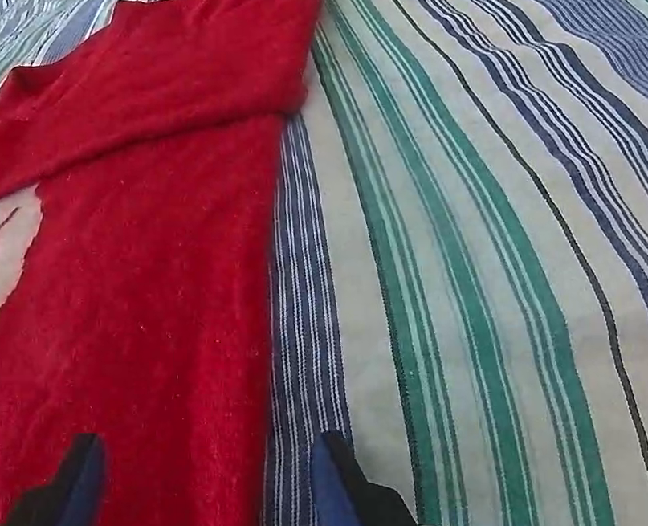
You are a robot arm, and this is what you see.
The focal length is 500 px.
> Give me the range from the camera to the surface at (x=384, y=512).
8.5 centimeters.
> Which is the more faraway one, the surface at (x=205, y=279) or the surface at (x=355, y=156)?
The surface at (x=355, y=156).
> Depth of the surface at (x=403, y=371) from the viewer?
13.7 centimeters.
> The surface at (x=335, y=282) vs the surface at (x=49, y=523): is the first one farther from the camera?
Yes.
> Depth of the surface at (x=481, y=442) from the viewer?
11.9 centimeters.
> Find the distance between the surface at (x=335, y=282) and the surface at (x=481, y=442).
7.0 centimeters.
